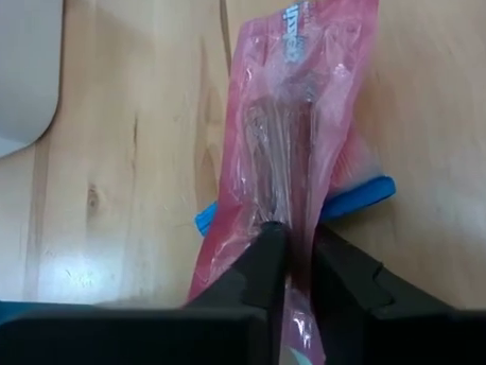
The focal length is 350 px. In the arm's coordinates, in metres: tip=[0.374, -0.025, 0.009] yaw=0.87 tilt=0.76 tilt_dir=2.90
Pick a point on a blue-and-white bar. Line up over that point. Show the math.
Blue-and-white bar: at (357, 198)
Where the gripper would land: (310, 242)
Offset right in the image ≈ 0.020 m
Offset up in the image ≈ 0.010 m
Image right, in the arm's axes = (cos(yaw), sin(yaw)) = (cos(0.87), sin(0.87)) = (0.645, 0.764)
Image up, in the arm's axes = (-sin(yaw), cos(yaw)) = (-0.764, 0.645)
Move = offset right · image right + offset up · image up = 0.020 · (0.645, 0.764) + 0.010 · (-0.764, 0.645) = (0.005, 0.022) m
Goal = tip + move = (0.374, -0.025) + (0.005, 0.022) = (0.379, -0.003) m
Distance to move = √(0.005² + 0.022²) = 0.023 m
Already lined up (within 0.02 m)? 0.023 ≥ 0.02, so no
